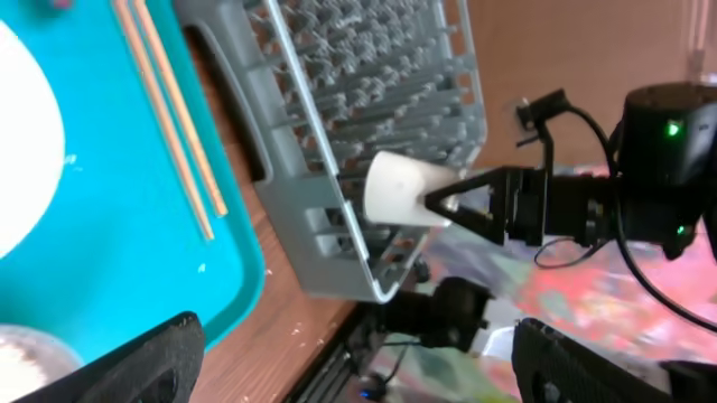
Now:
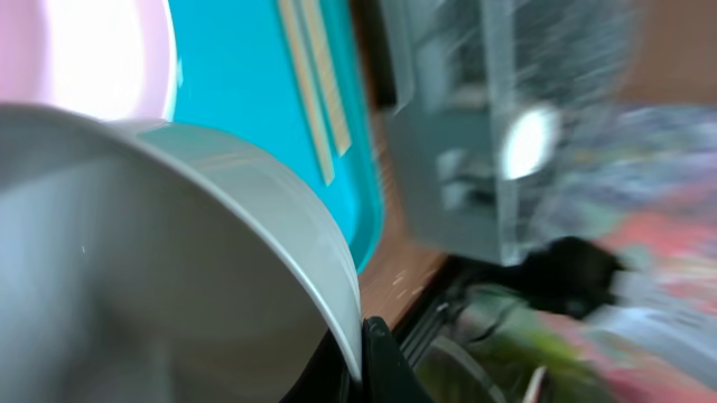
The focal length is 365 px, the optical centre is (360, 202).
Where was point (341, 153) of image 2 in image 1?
[220, 215]
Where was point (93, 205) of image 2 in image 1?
out of view
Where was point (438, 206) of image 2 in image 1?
[316, 255]
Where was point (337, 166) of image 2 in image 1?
[218, 224]
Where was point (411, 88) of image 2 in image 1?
[274, 162]
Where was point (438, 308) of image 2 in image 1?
[345, 356]
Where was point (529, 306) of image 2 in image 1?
[421, 344]
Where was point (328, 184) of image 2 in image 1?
[209, 240]
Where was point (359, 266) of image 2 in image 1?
[243, 311]
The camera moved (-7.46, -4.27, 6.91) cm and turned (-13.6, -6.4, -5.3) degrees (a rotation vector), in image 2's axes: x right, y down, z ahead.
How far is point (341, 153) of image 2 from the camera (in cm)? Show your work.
In image 1: (220, 215)
Lens distortion: small
With the camera's turn undone = (220, 215) rotated by (13.6, 6.4, 5.3) degrees = (266, 117)
Shift in x = 266 - 341 = -75 px
Pixels from centre = 266 - 360 = -94 px
Depth = (focal length × move right - pixels from centre × move ahead) / shift = (365 × (-7.46) - (-94) × 6.91) / (-75) = (-2722.9 - (-649.54)) / (-75) = -2073.36 / (-75) = 27.6 cm
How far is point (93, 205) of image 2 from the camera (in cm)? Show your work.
In image 1: out of view, so can't triangulate
Depth ≈ 11.4 cm
